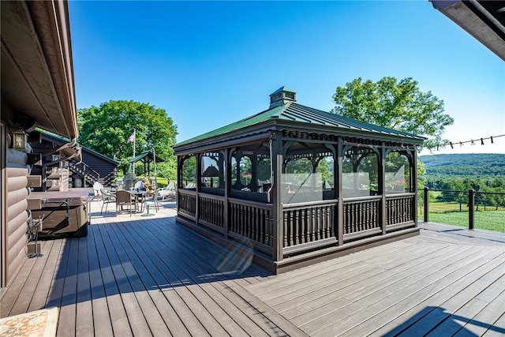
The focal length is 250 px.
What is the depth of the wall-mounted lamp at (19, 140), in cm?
344.0
